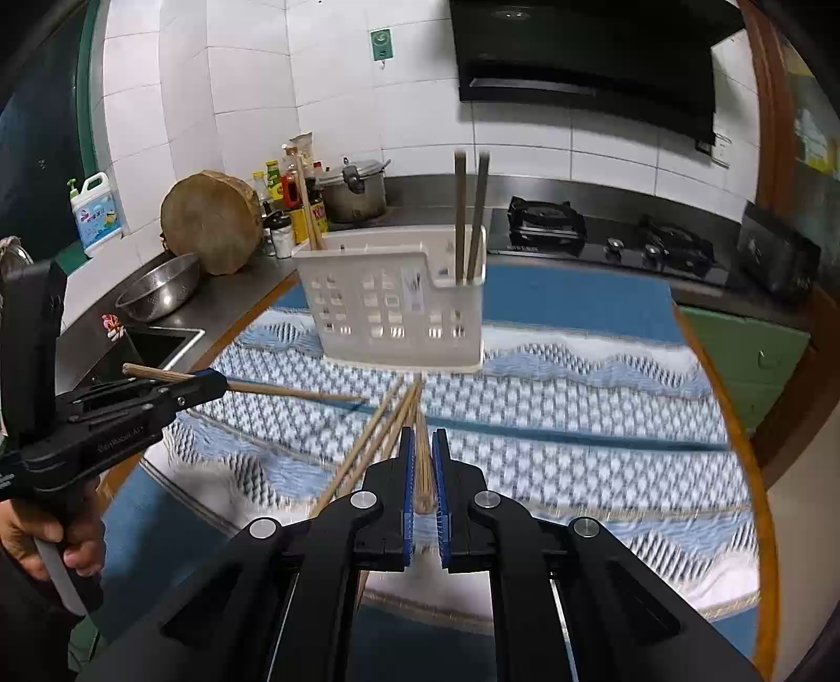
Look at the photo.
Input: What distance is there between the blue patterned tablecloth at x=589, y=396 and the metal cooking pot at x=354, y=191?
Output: 81.5 centimeters
